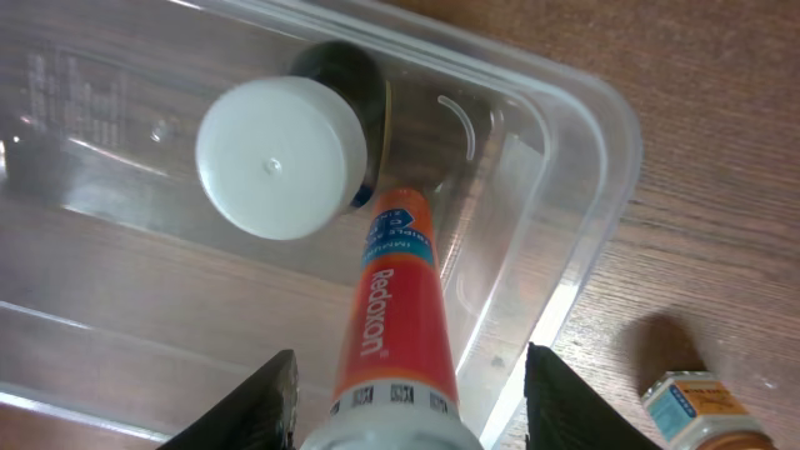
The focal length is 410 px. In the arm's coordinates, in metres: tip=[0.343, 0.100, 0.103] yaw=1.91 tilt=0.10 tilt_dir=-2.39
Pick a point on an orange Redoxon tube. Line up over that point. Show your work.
Orange Redoxon tube: at (398, 300)
Spot straight below the gripper: (407, 221)
Gap right in the picture ≈ 0.000 m
Gap up in the picture ≈ 0.014 m (measured parallel to the ground, though from here the point appears below the landing spot)
Picture right, in the arm's axes = (cos(yaw), sin(yaw)) = (cos(1.91), sin(1.91)) = (-0.333, 0.943)
Picture up, in the arm's axes = (-sin(yaw), cos(yaw)) = (-0.943, -0.333)
Move = gap right · picture right + gap up · picture up = 0.000 · (-0.333, 0.943) + 0.014 · (-0.943, -0.333) = (-0.013, -0.005) m
Target = tip + move = (0.343, 0.100) + (-0.013, -0.005) = (0.330, 0.095) m
Length of the move = √((-0.013)² + (-0.005)²) = 0.014 m
Lined up before the move (within 0.02 m)? 0.014 < 0.02, so yes
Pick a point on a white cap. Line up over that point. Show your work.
White cap: at (281, 156)
Spot straight below the gripper: (407, 221)
Gap right in the picture ≈ -0.020 m
Gap up in the picture ≈ 0.052 m
Picture right, in the arm's axes = (cos(yaw), sin(yaw)) = (cos(1.91), sin(1.91)) = (-0.333, 0.943)
Picture up, in the arm's axes = (-sin(yaw), cos(yaw)) = (-0.943, -0.333)
Move = gap right · picture right + gap up · picture up = -0.020 · (-0.333, 0.943) + 0.052 · (-0.943, -0.333) = (-0.042, -0.036) m
Target = tip + move = (0.343, 0.100) + (-0.042, -0.036) = (0.301, 0.064) m
Length of the move = √((-0.042)² + (-0.036)²) = 0.055 m
Lined up before the move (within 0.02 m)? 0.055 ≥ 0.02, so no
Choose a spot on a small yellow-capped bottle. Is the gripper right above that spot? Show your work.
Small yellow-capped bottle: at (700, 406)
Spot straight below the gripper: (407, 221)
Gap right in the picture ≈ 0.145 m
Gap up in the picture ≈ -0.085 m
Picture right, in the arm's axes = (cos(yaw), sin(yaw)) = (cos(1.91), sin(1.91)) = (-0.333, 0.943)
Picture up, in the arm's axes = (-sin(yaw), cos(yaw)) = (-0.943, -0.333)
Move = gap right · picture right + gap up · picture up = 0.145 · (-0.333, 0.943) + (-0.085) · (-0.943, -0.333) = (0.032, 0.165) m
Target = tip + move = (0.343, 0.100) + (0.032, 0.165) = (0.375, 0.265) m
Length of the move = √(0.032² + 0.165²) = 0.168 m
Lined up (within 0.02 m)? 0.168 ≥ 0.02, so no
